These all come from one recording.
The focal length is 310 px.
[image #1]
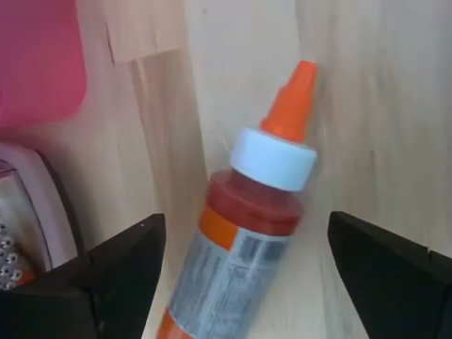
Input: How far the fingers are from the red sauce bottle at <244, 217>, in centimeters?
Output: 1.4
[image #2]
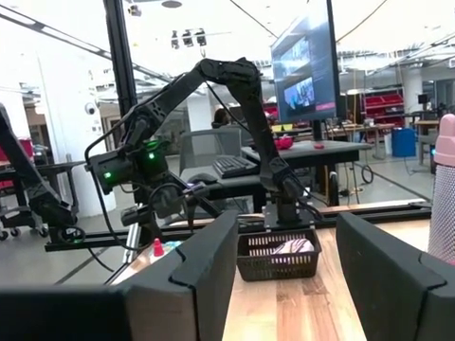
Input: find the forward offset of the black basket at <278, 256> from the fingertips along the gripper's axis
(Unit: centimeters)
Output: 34.4
